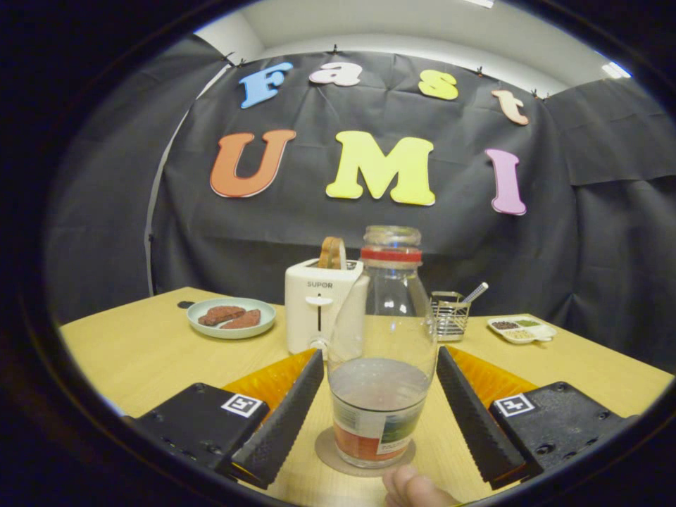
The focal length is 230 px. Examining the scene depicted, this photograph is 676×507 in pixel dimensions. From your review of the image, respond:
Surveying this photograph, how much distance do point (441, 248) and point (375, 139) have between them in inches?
18.37

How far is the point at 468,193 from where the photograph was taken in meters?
0.633

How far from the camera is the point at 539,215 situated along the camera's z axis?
2.003 feet

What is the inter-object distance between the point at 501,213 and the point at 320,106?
2.603 feet

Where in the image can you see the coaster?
(334,455)

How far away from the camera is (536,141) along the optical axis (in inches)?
24.18

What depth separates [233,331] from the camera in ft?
1.156

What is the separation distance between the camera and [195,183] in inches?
28.00

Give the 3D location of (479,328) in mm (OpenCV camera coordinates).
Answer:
(320, 200, 432)

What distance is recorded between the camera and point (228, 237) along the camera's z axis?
68.8 centimetres

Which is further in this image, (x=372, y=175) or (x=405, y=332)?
(x=372, y=175)

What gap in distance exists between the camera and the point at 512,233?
620 mm

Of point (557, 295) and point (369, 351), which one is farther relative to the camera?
point (557, 295)

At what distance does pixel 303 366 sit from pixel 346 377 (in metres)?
0.028

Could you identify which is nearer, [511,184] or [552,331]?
[552,331]

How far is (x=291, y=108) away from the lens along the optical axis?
708 mm

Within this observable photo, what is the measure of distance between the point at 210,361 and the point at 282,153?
0.698 metres

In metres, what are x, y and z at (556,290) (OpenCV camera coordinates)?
(0.847, 0.162, 0.590)
